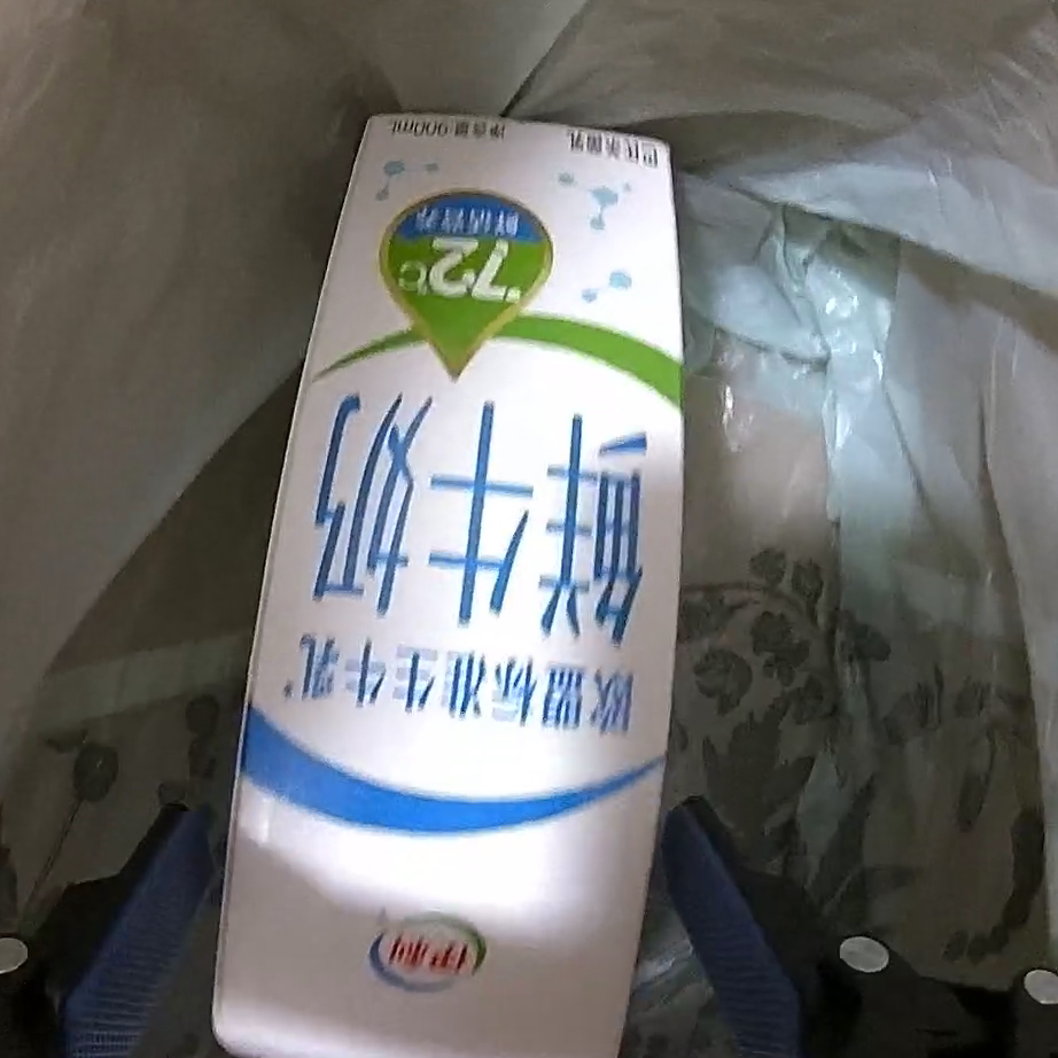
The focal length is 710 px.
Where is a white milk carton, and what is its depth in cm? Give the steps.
Location: (456, 724)
Edges: (263, 603), (672, 653)
Size in the image = √((672 - 263)² + (653 - 603)²) = 412 px
Real size ≈ 5.7 cm
Distance = focal length × real size / size in the image = 710 × 5.7 / 412 = 9.8 cm
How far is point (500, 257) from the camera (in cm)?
10.0
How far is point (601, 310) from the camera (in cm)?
9.8
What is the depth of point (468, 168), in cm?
10.3
